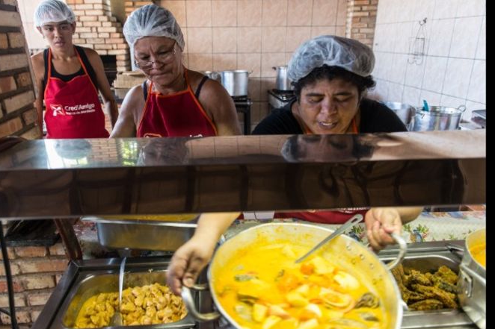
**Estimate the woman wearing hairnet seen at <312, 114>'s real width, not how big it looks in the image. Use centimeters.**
49.6

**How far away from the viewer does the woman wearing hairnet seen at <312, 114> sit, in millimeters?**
1153

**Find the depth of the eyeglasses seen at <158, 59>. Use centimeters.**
137.9

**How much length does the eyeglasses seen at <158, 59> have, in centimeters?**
13.9

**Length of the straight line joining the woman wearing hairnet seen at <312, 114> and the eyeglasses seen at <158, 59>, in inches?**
22.3

